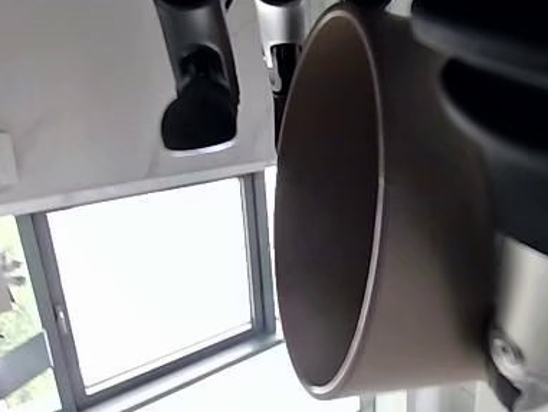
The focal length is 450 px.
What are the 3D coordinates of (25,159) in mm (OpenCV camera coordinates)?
(-755, -149, 1545)

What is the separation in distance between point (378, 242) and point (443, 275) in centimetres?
1.5

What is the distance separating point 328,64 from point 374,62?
56mm

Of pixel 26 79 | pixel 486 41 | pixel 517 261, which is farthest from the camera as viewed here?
pixel 26 79

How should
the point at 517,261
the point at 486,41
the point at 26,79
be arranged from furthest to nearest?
the point at 26,79 → the point at 517,261 → the point at 486,41

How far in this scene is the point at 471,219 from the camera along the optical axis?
82 mm

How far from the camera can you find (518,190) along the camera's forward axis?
0.06m

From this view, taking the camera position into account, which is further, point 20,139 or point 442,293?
point 20,139

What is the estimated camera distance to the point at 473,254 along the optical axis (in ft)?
0.27

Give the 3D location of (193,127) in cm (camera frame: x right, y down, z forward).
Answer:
(-2.3, -2.3, 13.6)

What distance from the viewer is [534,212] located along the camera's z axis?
2.40 inches

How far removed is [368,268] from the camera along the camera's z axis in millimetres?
168

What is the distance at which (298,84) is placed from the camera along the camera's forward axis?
0.15 metres

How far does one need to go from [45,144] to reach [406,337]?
165.4cm

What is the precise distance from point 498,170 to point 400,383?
5.9cm

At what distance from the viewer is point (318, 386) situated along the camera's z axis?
4.72 inches

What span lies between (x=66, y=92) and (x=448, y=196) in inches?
64.44

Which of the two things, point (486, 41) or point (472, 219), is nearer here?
point (486, 41)

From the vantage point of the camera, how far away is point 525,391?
84 millimetres

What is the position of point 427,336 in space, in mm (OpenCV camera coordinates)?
(31, 27, 89)

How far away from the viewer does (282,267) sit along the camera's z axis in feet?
0.57

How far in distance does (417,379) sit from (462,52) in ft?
0.24
